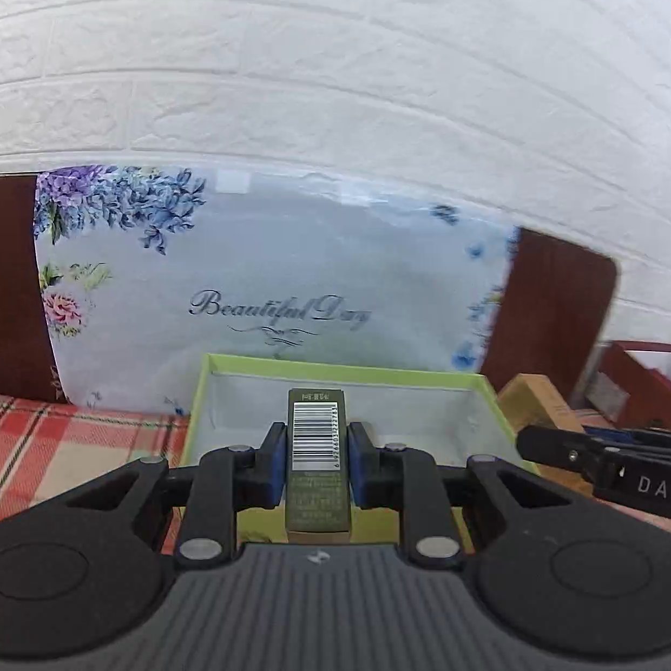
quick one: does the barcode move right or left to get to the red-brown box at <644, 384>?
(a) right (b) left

a

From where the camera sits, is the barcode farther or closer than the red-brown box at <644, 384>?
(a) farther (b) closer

b

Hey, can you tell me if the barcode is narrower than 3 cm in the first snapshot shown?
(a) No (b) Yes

b

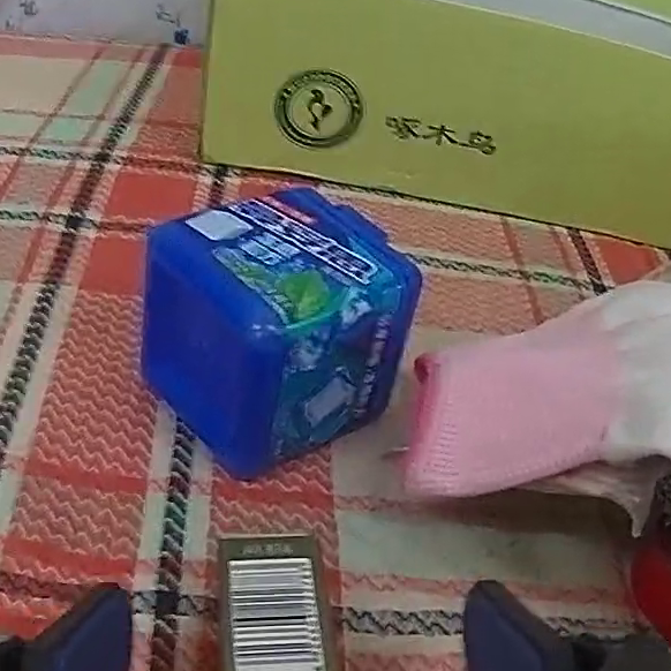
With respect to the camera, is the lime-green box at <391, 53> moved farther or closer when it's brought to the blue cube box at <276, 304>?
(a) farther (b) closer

b

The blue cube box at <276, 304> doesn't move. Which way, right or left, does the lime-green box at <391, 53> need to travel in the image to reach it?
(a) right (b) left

b

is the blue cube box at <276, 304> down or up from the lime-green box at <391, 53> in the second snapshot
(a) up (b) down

b

